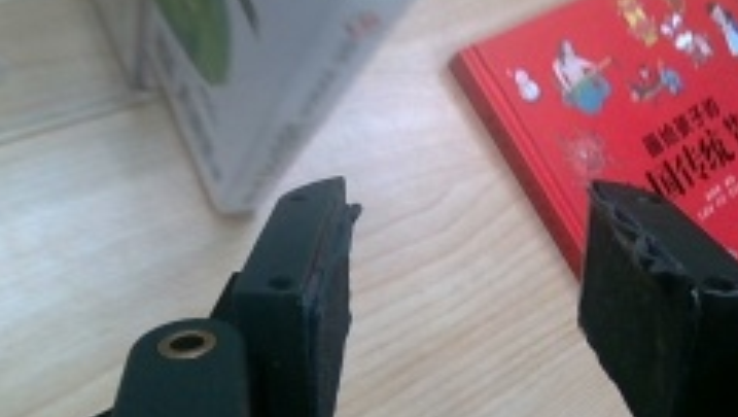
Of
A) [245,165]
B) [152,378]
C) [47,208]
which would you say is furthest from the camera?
[47,208]

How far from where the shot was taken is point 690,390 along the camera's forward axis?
0.074 meters

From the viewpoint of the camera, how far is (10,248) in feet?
0.670

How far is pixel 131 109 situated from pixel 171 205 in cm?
3.5

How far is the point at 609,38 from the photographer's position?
0.978 ft

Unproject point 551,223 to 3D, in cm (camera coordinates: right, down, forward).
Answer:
(7.4, 0.6, 26.8)

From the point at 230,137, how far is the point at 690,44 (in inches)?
9.48

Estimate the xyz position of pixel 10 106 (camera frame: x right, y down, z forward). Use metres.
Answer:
(-0.112, -0.032, 0.216)

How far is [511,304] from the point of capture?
25.6 cm

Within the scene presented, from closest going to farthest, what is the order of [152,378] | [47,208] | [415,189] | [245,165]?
1. [152,378]
2. [245,165]
3. [47,208]
4. [415,189]

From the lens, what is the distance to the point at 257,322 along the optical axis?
0.076 m

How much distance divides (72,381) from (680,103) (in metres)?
0.272

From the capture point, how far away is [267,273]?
0.262 feet

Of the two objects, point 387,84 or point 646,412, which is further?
point 387,84

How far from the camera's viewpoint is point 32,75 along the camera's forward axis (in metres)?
0.221

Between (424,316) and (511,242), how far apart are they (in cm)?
4.9

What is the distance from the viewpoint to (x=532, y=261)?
0.264 m

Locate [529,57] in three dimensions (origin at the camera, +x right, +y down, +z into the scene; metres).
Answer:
(0.068, -0.063, 0.280)

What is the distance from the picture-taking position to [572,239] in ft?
0.865

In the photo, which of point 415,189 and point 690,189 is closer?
point 415,189

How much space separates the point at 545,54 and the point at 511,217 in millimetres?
74

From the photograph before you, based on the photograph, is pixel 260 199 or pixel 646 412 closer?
pixel 646 412

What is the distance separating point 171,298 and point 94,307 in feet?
0.074
